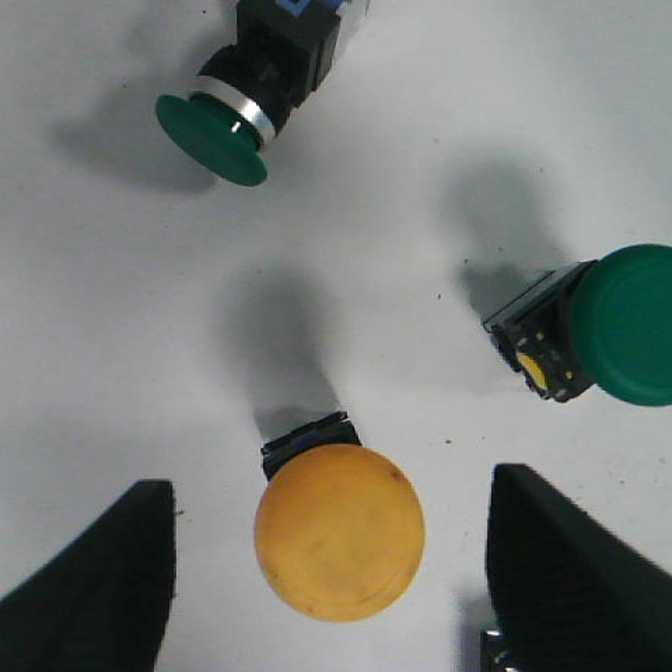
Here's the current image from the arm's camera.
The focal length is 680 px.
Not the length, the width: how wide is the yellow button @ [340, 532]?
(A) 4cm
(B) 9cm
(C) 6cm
(A)
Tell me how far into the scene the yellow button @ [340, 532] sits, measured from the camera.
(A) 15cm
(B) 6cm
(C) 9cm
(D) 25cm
(A)
